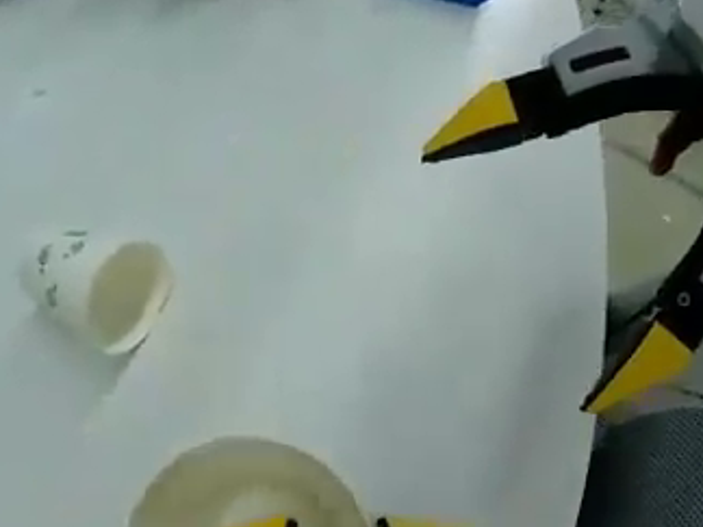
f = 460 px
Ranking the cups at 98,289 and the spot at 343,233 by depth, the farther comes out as the spot at 343,233.
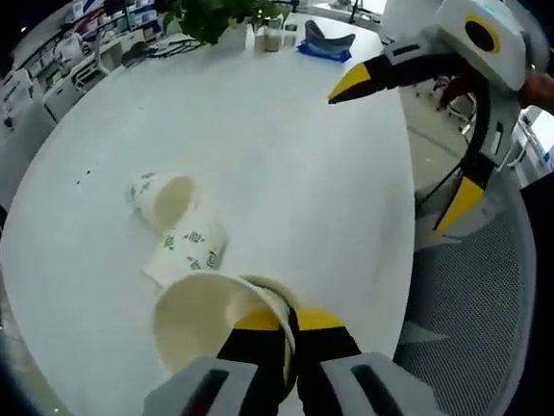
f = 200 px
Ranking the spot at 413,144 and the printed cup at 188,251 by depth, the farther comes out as the spot at 413,144.
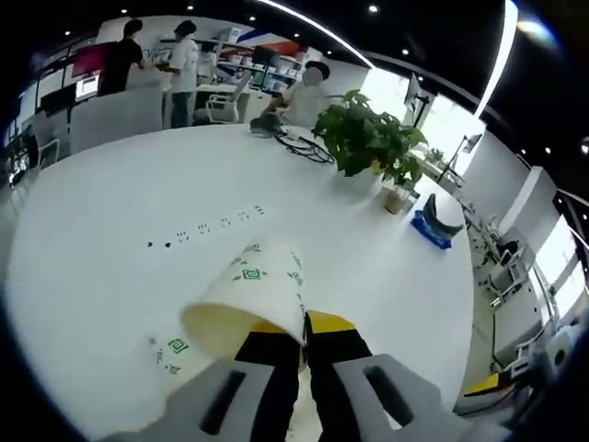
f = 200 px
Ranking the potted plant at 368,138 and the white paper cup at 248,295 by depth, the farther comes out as the potted plant.
